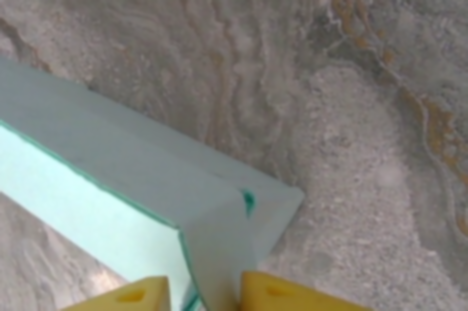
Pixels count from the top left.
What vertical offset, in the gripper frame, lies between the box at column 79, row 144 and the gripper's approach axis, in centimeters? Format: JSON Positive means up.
{"up_cm": 2.4}
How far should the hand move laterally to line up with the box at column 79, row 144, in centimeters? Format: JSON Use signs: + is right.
{"right_cm": -3.5}
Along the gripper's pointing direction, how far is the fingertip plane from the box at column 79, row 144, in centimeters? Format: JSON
{"result_cm": 3.2}
